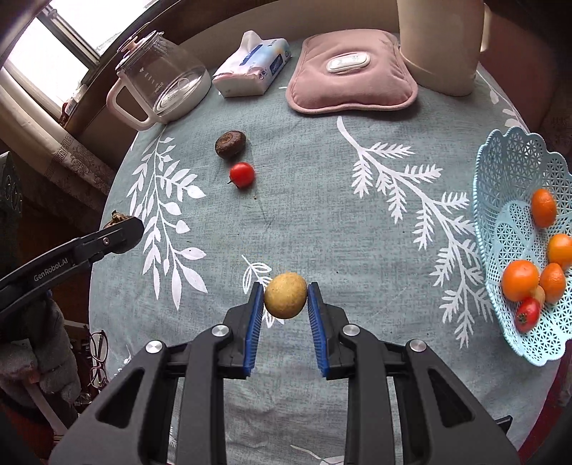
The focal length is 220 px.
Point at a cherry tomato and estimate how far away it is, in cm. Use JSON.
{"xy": [242, 174], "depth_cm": 23.4}
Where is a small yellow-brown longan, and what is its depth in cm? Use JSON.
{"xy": [285, 294], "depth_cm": 11.7}
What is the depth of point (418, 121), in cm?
19.3
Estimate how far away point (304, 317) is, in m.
0.18
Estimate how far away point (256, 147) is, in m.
0.26
